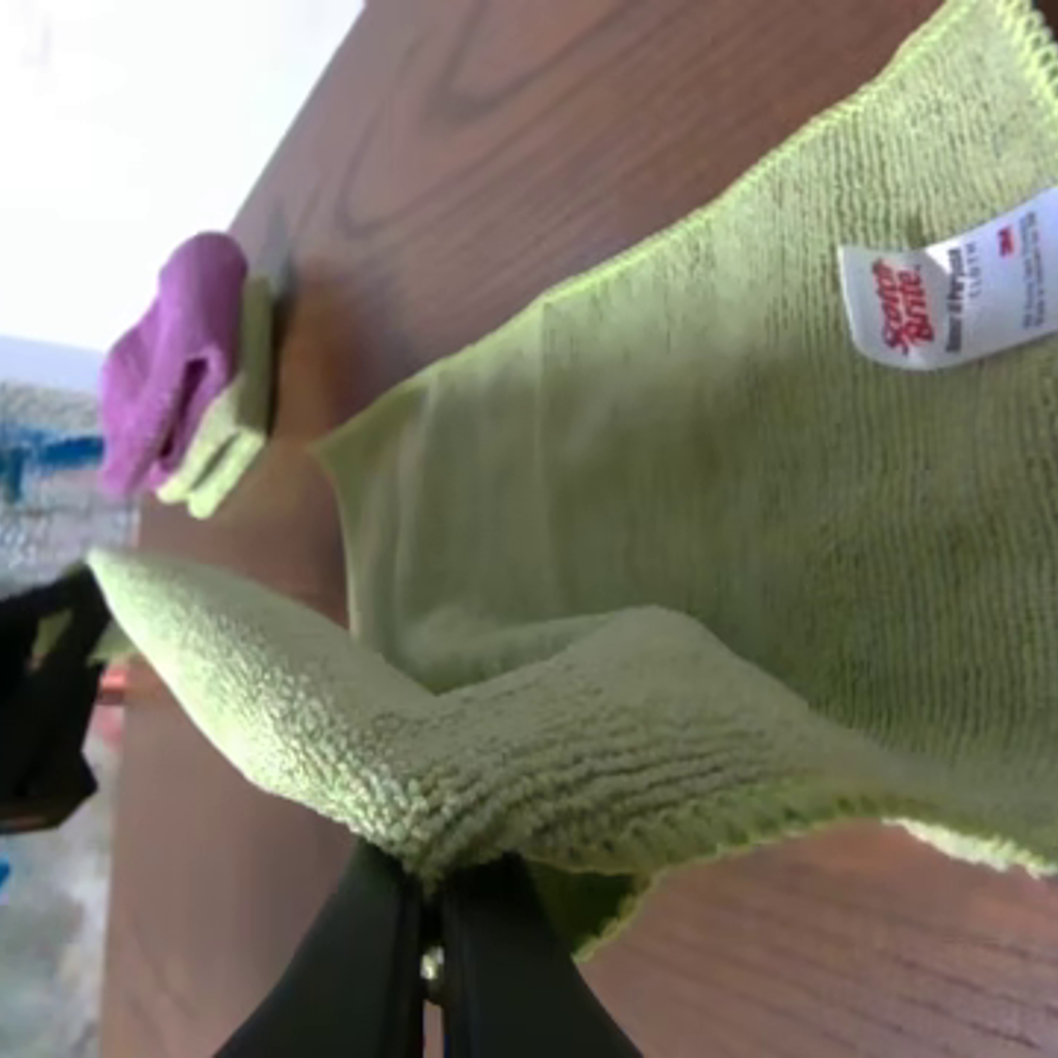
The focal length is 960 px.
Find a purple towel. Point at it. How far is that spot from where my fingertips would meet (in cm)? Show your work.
Where the fingertips would meet: pixel (420, 874), depth ≈ 9.5 cm
Purple towel: pixel (174, 354), depth ≈ 50.9 cm
Ahead = object depth − fingertip depth = 50.9 − 9.5 = 41.4 cm
Right of the fingertips ≈ -13.2 cm
Down from the fingertips ≈ -12.6 cm
Total distance = √(ahead² + right² + down²) = √(41.4² + (-13.2)² + (-12.6)²) = 45.2 cm
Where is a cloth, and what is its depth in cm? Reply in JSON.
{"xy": [774, 589], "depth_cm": 17.9}
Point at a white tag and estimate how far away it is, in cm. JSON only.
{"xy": [950, 304], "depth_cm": 15.0}
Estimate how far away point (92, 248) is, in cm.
86.5
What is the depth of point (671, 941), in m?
0.199
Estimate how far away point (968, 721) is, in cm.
14.1
